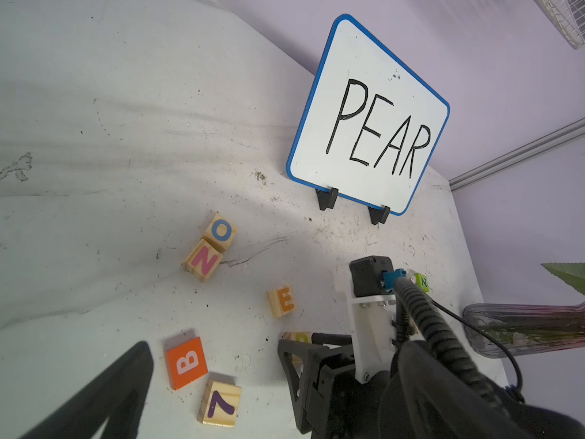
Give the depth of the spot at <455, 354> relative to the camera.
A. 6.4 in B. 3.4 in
B. 3.4 in
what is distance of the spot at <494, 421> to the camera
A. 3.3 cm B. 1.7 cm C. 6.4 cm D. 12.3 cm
C. 6.4 cm
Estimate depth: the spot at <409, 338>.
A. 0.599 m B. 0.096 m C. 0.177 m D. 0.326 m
C. 0.177 m
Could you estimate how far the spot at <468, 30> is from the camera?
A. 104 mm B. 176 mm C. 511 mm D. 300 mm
C. 511 mm
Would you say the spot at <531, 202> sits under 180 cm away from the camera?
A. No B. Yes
B. Yes
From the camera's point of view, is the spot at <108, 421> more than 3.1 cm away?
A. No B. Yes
B. Yes
